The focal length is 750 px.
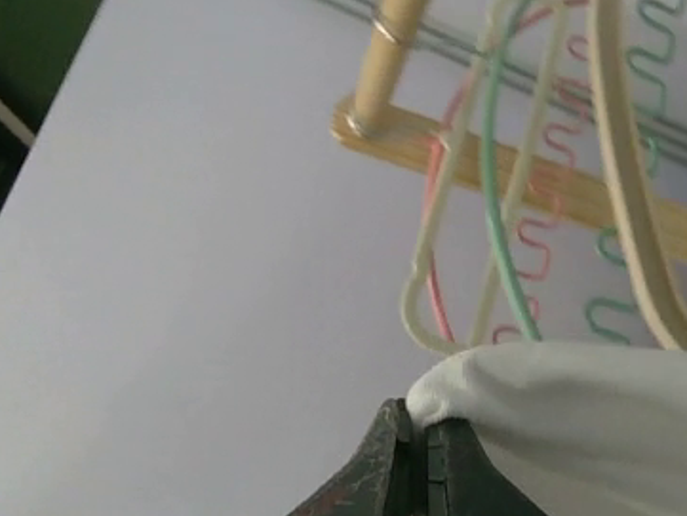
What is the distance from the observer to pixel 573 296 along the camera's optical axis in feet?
3.18

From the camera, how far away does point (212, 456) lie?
2.983 feet

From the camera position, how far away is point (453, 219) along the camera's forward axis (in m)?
0.96

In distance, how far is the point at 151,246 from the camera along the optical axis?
3.061ft

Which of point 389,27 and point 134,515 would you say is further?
point 134,515

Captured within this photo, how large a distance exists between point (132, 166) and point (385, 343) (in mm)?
372

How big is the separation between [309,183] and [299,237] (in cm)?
6.8

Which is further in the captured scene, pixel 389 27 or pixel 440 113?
pixel 440 113

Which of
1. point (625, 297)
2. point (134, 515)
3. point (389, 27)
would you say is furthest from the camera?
point (625, 297)

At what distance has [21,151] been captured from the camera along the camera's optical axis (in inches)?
123.64

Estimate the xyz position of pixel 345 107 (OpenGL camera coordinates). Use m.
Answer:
(0.003, 0.123, -0.626)

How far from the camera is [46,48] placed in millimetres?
2134

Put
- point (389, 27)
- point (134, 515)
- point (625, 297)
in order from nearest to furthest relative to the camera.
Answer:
point (389, 27), point (134, 515), point (625, 297)

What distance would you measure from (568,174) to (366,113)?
0.18m

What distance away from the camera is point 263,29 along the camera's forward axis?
96.7 centimetres

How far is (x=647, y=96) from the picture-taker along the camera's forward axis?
0.94 m

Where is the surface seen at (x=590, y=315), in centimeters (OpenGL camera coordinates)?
(32.9, -7.5, -95.8)

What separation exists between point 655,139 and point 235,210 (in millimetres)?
568

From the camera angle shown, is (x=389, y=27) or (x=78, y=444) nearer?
(x=389, y=27)

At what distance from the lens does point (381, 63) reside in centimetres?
51.0

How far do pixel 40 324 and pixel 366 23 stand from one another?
1.770ft

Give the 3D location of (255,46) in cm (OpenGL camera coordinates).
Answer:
(-10.6, 26.2, -96.4)

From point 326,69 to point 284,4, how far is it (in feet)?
0.31
